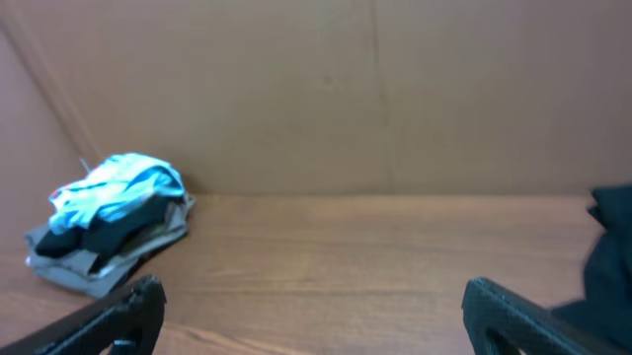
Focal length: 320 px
Input: how far should the hand go to the side and up or down to be in front of the black fabric at (x=599, y=315)
Reply in plain English.
Output: 321 mm to the right and 219 mm down, then it's aligned.
Input: What is the remaining forward travel for the fingers to reach the black fabric at (x=599, y=315)? Tell me briefly.
Output: About 191 mm, forward only.
